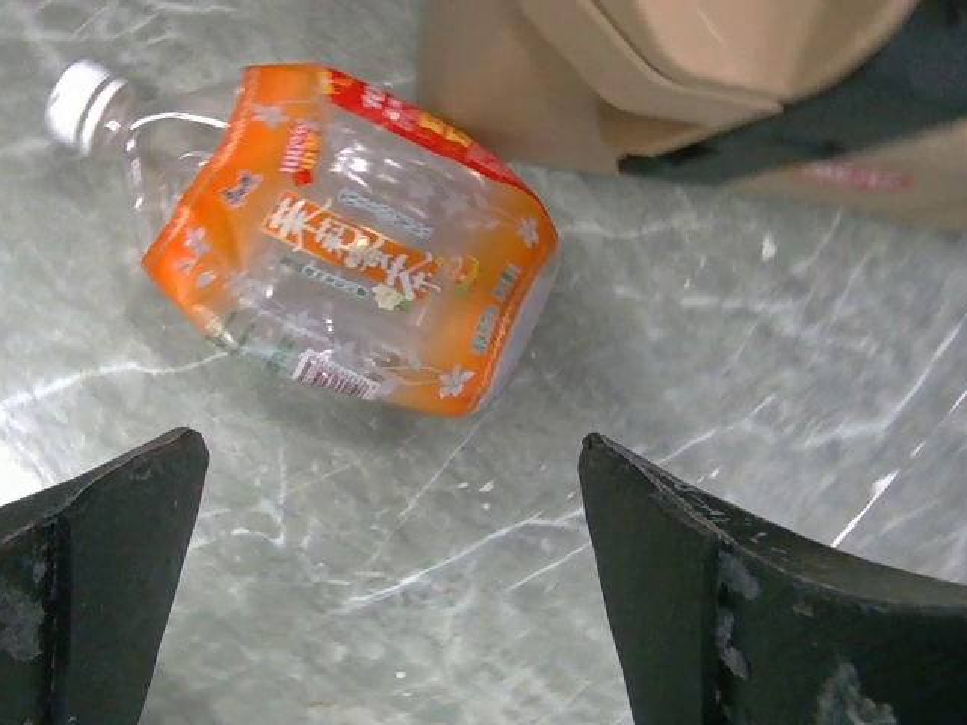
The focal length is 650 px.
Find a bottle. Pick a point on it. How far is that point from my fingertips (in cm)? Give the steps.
Where the fingertips would meet: pixel (390, 443), depth ≈ 14.9 cm
Bottle: pixel (349, 240), depth ≈ 26.0 cm
Forward = object depth - fingertip depth = 26.0 - 14.9 = 11.1 cm
Right of the fingertips ≈ -2.1 cm
Down from the fingertips ≈ -6.8 cm
Distance = √(forward² + right² + down²) = √(11.1² + (-2.1)² + (-6.8)²) = 13.2 cm
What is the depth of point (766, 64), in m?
0.153
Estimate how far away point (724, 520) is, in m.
0.094
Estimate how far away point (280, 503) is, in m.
0.302
